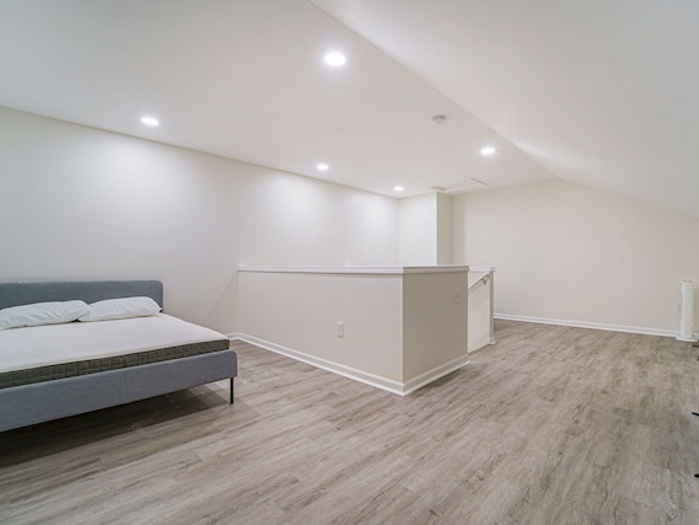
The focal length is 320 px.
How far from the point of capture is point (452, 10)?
168 cm

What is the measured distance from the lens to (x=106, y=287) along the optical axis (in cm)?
349

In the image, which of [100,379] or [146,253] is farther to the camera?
[146,253]

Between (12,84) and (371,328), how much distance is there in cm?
361

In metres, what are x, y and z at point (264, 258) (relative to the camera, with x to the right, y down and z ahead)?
(-1.31, -0.06, 5.00)

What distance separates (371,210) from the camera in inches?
267

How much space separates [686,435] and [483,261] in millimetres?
4812

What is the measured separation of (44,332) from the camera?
2511 mm

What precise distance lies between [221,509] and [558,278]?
6.06 metres

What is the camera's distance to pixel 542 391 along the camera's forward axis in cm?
266

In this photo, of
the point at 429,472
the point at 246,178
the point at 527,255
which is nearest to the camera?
the point at 429,472

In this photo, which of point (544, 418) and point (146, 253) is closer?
point (544, 418)

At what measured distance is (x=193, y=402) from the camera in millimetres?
2498

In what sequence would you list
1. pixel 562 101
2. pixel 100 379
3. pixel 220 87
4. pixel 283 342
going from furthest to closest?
pixel 283 342
pixel 220 87
pixel 562 101
pixel 100 379

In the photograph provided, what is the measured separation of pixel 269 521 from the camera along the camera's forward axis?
4.33 feet

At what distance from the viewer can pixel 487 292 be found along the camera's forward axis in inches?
172

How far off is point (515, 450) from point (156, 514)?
5.95 ft

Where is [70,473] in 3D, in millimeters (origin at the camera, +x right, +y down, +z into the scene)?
(-1407, 1066, 1635)

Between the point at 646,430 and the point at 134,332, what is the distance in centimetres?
365

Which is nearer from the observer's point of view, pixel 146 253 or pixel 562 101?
pixel 562 101

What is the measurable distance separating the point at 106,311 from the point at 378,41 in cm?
333

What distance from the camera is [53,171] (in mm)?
3329

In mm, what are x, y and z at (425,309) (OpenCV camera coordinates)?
(663, 405, 2795)
